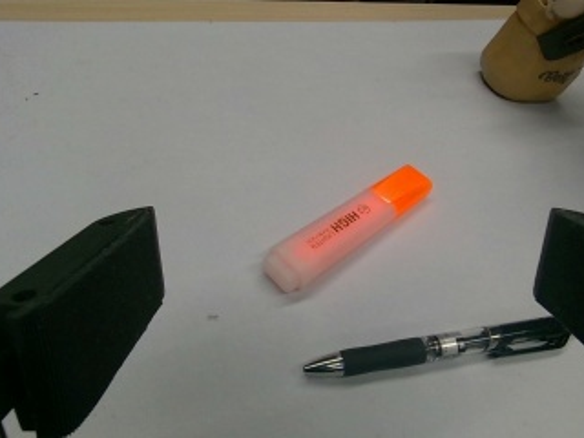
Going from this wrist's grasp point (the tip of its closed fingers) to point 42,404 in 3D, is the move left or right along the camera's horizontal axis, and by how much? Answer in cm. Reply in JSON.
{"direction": "left", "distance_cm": 5.5}

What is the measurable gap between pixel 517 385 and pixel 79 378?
185mm

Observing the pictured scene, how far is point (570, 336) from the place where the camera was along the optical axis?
0.640 ft

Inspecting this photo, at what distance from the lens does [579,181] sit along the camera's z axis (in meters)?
0.28

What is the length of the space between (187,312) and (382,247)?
4.24 inches

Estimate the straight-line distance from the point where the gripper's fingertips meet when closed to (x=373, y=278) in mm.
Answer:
99

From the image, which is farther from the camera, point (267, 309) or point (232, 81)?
point (232, 81)

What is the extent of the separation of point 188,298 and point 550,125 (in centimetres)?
33.1

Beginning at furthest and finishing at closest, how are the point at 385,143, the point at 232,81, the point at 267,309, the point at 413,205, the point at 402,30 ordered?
1. the point at 402,30
2. the point at 232,81
3. the point at 385,143
4. the point at 413,205
5. the point at 267,309

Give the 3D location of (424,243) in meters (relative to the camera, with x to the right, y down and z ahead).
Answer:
(0.077, 0.014, 0.225)

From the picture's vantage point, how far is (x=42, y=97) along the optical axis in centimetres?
26.5

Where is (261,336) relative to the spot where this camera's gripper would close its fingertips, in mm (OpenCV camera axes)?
(-32, 45, 66)

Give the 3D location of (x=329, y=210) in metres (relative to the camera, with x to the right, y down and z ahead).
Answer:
(0.022, -0.005, 0.233)

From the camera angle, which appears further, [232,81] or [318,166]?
[232,81]

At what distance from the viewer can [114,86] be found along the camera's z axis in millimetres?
282

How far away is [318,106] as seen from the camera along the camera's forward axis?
0.30 metres

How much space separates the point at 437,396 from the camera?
0.17m

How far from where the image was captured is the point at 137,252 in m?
0.08

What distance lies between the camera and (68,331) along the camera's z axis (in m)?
0.06

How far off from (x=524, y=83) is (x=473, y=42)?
111 mm

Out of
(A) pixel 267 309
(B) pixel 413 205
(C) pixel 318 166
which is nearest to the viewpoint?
(A) pixel 267 309

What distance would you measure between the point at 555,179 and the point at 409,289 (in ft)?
0.55

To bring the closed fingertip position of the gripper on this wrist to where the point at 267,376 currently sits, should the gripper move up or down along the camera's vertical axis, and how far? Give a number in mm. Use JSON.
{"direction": "down", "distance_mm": 59}

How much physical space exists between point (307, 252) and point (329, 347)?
0.04 m

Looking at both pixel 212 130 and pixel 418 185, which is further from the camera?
pixel 212 130

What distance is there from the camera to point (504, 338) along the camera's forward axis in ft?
0.60

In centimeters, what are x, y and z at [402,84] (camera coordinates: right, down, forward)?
(9.7, -11.7, 33.9)
